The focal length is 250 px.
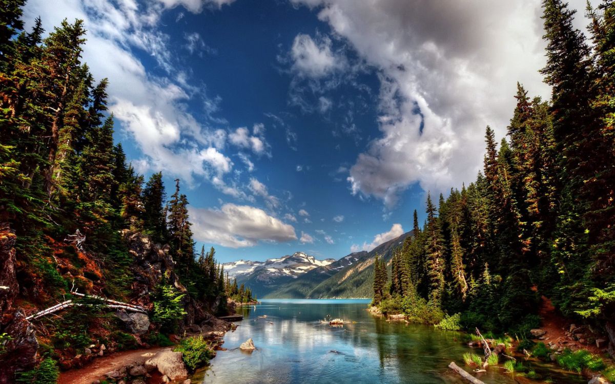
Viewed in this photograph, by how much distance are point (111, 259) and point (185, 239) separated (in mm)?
27318

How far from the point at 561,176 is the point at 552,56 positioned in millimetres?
11727

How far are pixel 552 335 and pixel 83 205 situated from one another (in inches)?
2084

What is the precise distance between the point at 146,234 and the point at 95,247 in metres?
10.7

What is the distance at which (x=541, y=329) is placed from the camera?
28.2m

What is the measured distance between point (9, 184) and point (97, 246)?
53.1ft

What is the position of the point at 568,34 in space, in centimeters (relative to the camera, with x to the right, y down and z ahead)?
(2483, -1503, 2370)

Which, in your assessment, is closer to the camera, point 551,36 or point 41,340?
point 41,340

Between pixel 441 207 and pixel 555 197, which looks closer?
pixel 555 197

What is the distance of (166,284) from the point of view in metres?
34.2

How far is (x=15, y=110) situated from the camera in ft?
58.5

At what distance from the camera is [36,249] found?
1794 cm

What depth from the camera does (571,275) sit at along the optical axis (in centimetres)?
2489

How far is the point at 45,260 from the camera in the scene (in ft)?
61.3

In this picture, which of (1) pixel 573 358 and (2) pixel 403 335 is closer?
(1) pixel 573 358

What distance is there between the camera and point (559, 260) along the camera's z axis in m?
26.8

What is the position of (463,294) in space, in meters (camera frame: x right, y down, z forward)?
(32.61, 21.47, 52.09)

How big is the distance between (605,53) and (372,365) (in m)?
34.0

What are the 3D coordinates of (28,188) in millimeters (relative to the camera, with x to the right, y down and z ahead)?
(-20938, -250, 18703)

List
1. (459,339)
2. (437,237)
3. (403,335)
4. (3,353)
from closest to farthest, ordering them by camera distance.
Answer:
(3,353) < (459,339) < (403,335) < (437,237)

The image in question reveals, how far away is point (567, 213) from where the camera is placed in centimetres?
2634

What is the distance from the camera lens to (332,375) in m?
25.0

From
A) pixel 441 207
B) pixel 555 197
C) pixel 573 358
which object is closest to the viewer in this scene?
pixel 573 358
